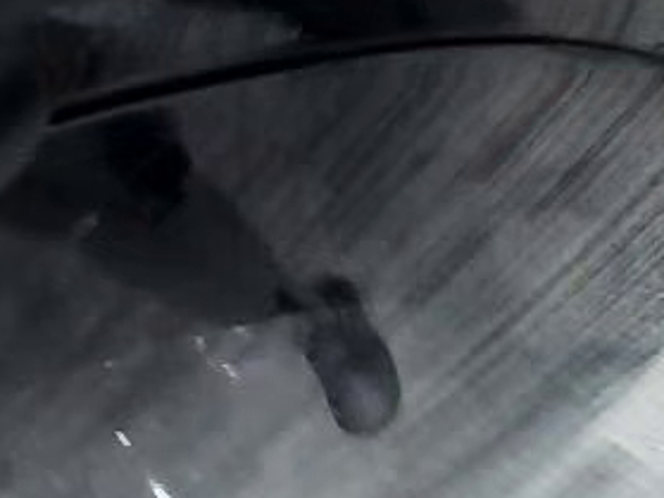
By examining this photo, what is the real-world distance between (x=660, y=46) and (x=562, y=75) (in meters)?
0.03

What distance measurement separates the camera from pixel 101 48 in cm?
11.2

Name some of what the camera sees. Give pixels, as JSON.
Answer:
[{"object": "glass", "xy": [379, 182]}]

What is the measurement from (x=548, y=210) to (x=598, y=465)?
38.2 centimetres

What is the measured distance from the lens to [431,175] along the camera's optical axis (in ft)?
0.57

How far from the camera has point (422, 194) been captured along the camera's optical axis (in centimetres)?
17.9

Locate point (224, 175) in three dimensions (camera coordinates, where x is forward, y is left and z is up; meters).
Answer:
(0.134, 0.019, 0.013)

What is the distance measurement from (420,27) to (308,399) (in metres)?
0.13

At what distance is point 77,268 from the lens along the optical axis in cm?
13.5

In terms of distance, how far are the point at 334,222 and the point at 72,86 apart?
7.3 centimetres

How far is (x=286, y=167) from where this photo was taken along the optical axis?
140 millimetres

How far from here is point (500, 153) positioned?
186mm

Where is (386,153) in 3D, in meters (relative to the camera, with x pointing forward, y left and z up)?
(0.157, -0.010, 0.019)

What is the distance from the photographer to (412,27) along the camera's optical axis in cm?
14.2

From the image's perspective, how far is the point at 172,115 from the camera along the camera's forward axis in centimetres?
12.4
